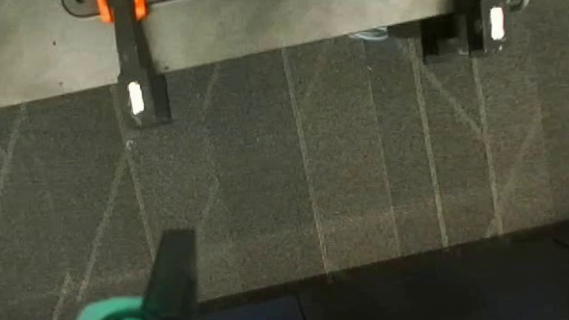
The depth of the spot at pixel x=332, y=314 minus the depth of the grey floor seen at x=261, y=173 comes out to -0.17 metres.
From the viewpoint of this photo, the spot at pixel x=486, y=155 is 1.33 metres away.
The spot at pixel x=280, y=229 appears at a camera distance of 1.32 metres.
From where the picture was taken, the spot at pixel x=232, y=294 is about 1.32 metres away.
